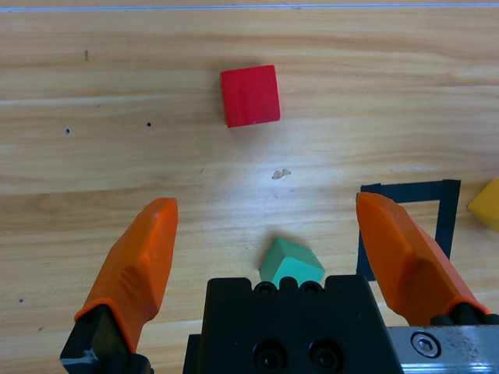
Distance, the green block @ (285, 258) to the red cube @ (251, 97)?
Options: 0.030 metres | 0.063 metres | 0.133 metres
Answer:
0.133 metres
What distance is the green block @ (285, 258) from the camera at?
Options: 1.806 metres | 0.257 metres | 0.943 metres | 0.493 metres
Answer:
0.257 metres
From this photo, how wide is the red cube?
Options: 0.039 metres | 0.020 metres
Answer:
0.039 metres
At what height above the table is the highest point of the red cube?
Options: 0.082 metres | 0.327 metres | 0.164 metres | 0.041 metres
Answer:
0.041 metres
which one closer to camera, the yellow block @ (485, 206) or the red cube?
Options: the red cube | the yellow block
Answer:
the red cube
